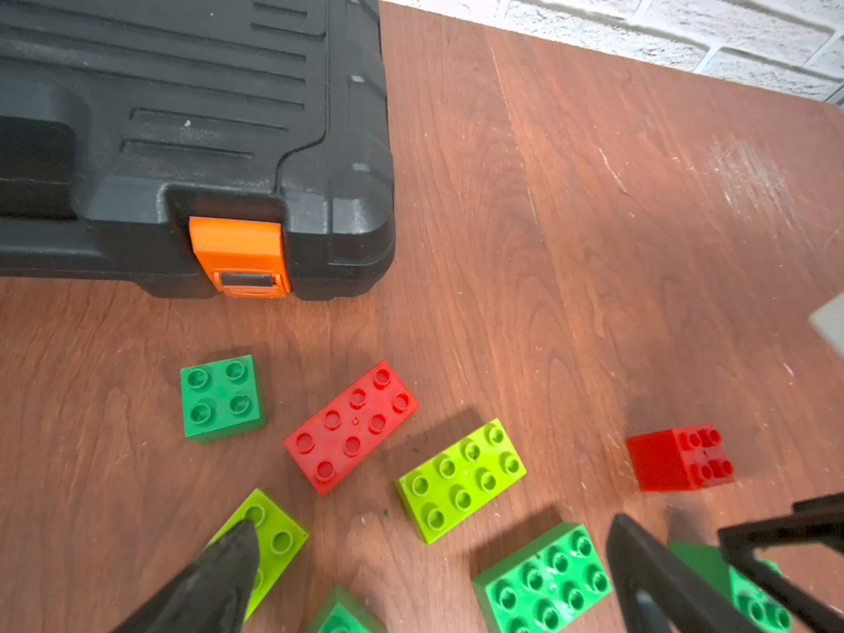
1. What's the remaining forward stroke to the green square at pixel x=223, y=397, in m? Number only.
0.077
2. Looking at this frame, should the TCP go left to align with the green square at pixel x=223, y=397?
yes
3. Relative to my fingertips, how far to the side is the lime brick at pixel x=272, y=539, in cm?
left 7.2
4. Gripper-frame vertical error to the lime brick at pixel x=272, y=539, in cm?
down 5.9
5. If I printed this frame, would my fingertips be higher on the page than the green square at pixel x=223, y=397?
no
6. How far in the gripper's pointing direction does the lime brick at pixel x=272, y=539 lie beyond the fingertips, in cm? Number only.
3.6
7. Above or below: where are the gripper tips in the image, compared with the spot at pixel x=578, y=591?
above
